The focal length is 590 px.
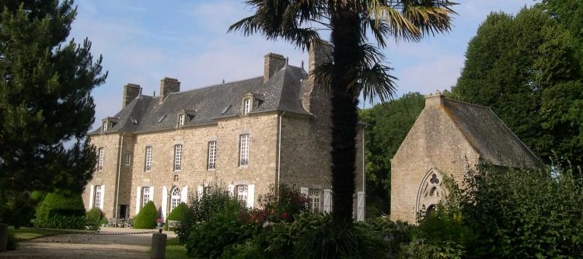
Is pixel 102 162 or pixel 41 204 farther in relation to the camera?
pixel 102 162

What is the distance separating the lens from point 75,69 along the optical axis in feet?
46.5

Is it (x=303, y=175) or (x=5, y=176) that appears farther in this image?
(x=303, y=175)

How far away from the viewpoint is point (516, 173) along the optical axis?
11.9 meters

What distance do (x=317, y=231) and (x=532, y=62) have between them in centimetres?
2192

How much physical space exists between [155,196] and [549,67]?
21.0 metres

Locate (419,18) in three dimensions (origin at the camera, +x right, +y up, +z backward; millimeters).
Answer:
(2244, 1951, -10414)

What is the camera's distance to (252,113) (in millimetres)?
26859

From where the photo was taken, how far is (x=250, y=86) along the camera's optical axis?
98.0 ft

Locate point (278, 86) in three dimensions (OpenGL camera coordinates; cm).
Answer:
(-59, 196, -2725)

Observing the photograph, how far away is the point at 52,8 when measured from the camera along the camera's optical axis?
47.6 feet

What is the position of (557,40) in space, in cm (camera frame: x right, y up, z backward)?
(1212, 407, -2702)

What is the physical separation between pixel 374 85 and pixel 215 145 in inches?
805

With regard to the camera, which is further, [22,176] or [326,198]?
[326,198]

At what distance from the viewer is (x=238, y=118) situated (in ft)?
91.5

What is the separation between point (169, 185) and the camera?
3167cm

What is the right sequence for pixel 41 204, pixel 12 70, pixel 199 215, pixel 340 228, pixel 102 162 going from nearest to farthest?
1. pixel 340 228
2. pixel 12 70
3. pixel 199 215
4. pixel 41 204
5. pixel 102 162

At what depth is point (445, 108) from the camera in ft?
80.5

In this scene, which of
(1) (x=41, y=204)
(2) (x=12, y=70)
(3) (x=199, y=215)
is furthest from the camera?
(1) (x=41, y=204)

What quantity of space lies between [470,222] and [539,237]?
122cm

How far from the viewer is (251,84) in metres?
30.0

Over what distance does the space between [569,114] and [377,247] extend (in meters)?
18.3

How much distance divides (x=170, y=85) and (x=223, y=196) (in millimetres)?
20911
